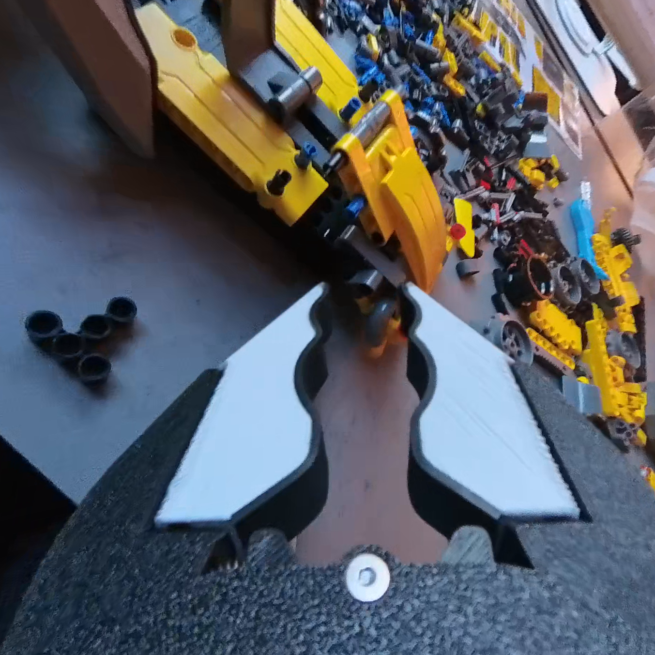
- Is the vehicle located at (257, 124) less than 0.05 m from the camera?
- No.
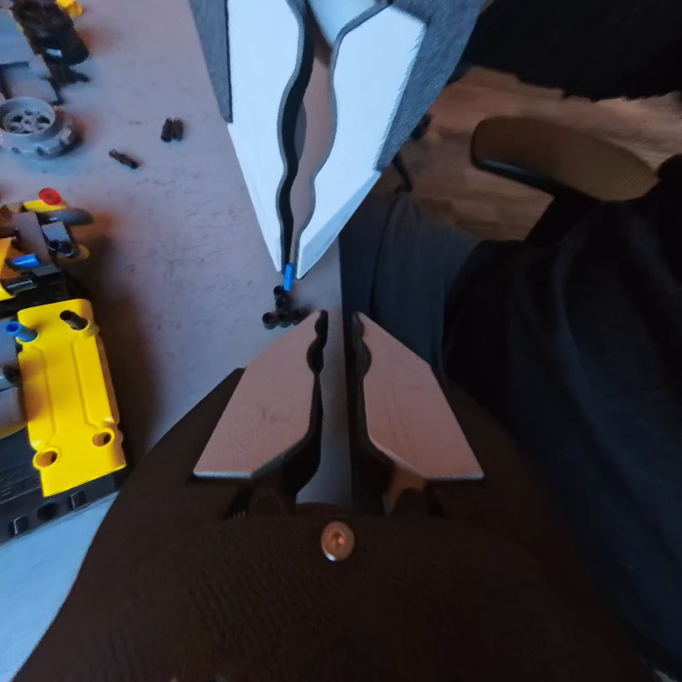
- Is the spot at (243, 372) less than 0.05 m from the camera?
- No.
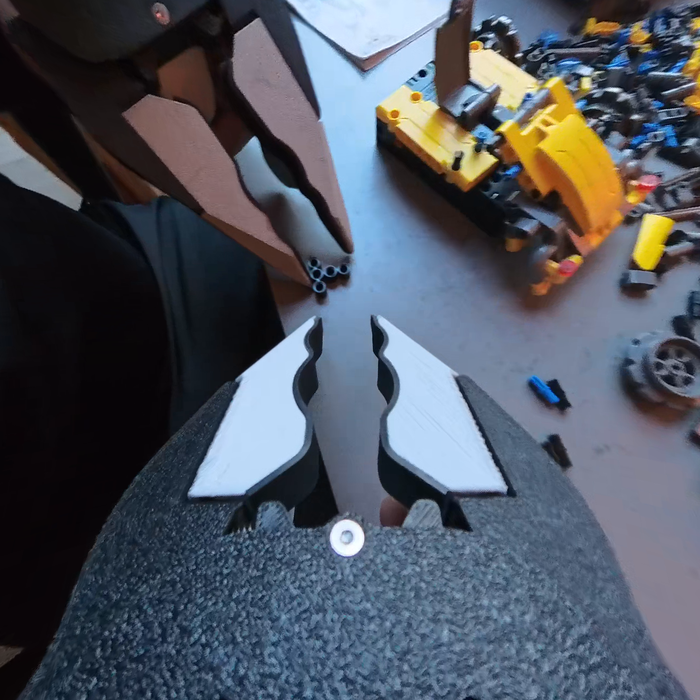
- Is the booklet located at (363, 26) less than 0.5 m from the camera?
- Yes.
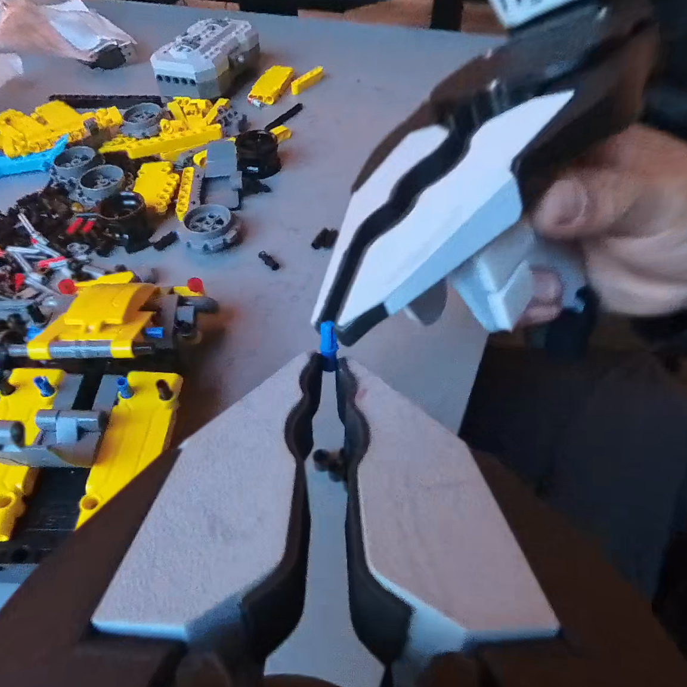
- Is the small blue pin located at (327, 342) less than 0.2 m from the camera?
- Yes.
